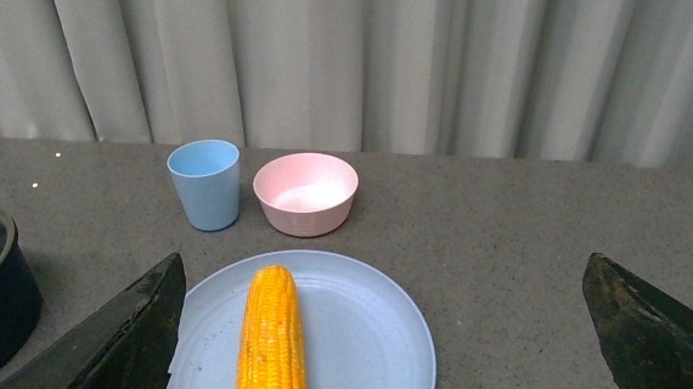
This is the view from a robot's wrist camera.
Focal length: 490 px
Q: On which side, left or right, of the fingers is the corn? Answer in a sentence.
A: To grasp the corn, the jaws have to slide left.
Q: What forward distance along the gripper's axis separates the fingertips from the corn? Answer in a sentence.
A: Ignoring sideways offset, the corn is ahead of the fingertips along the approach axis by 15.6 centimeters.
